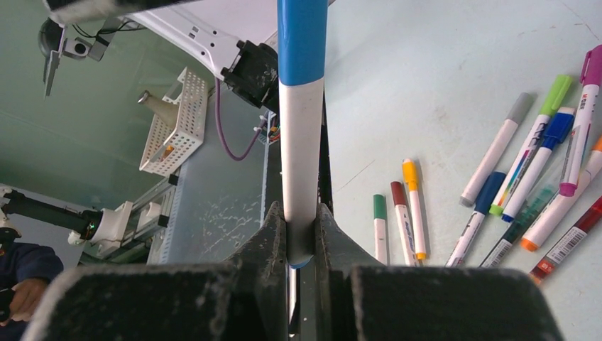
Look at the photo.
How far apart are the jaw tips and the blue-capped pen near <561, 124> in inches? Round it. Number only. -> 10
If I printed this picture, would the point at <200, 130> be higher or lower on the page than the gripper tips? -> higher
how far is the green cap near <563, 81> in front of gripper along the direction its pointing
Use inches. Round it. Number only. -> 6
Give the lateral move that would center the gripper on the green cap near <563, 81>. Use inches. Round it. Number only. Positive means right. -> +9
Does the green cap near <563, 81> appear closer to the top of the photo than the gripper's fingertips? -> yes
